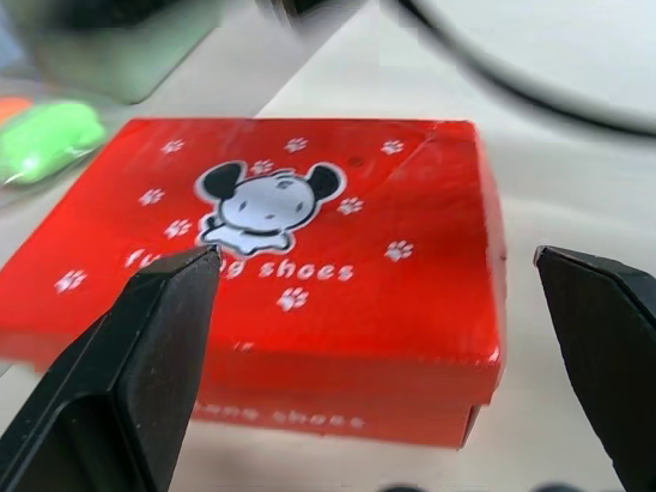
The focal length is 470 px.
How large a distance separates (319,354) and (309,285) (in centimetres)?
2.9

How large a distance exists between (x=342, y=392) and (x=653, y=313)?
4.66 inches

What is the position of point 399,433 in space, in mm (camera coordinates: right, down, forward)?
(29, 78, 195)

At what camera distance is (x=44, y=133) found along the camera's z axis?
36.2 cm

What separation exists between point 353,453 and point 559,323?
0.455 ft

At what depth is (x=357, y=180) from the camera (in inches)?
8.54

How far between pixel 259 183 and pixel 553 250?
0.151 meters

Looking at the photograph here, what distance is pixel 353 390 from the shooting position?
0.168 metres

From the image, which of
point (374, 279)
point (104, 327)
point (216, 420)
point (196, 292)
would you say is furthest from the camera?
point (216, 420)

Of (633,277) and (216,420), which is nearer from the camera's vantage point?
(633,277)

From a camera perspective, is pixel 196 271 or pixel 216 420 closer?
pixel 196 271

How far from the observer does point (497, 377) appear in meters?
0.147

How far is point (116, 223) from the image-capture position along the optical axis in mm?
213

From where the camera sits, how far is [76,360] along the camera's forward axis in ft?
0.209

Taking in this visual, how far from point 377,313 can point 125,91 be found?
15.70 inches

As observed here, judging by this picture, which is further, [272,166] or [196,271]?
[272,166]

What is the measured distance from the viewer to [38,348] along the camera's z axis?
0.592 feet

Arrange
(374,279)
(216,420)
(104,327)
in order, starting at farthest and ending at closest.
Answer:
(216,420), (374,279), (104,327)

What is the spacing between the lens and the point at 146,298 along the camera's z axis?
2.90 inches

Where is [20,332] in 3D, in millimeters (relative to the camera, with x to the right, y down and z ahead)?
(-114, 32, 176)

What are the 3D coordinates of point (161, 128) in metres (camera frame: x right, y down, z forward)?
(-0.096, -0.068, 0.270)

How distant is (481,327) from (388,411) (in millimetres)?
52

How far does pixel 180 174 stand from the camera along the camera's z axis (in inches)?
9.28
